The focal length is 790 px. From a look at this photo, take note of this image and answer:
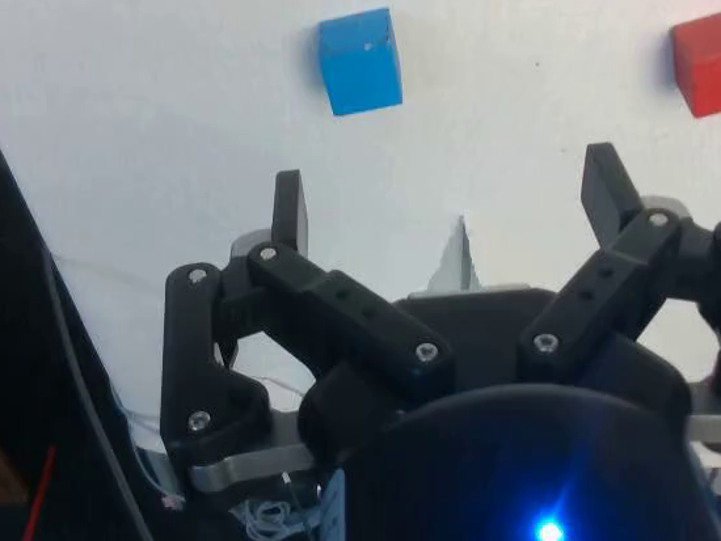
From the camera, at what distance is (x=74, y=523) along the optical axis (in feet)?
3.658

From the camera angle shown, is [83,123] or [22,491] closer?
[83,123]

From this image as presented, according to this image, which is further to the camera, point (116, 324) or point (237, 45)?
point (116, 324)

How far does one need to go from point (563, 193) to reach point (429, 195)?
112 millimetres

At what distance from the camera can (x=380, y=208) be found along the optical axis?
0.691m

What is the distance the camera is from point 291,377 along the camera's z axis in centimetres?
85.6

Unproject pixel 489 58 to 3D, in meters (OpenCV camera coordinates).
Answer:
(0.094, -0.155, 0.589)

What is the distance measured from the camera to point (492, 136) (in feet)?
2.092

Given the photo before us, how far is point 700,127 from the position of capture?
0.633 m

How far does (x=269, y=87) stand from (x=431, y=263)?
23.1 centimetres

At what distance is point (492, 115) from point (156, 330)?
15.90 inches

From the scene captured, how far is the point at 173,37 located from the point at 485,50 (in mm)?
225

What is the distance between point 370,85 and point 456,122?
4.18 inches

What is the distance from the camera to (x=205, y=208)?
0.691 metres

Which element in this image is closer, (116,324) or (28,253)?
(116,324)

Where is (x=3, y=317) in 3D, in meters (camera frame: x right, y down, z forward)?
(-0.587, 0.078, 1.308)

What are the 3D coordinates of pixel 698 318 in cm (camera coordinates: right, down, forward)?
(33.0, 4.8, 79.2)

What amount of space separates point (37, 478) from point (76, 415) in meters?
0.105

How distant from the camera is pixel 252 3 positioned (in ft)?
1.832

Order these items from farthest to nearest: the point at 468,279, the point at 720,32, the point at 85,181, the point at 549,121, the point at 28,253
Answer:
the point at 28,253 > the point at 468,279 > the point at 85,181 > the point at 549,121 > the point at 720,32

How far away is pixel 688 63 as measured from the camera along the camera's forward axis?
0.547 metres

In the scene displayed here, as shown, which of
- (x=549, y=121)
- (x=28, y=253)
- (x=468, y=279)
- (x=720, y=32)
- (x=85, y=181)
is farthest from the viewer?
(x=28, y=253)

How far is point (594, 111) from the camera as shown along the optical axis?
622mm
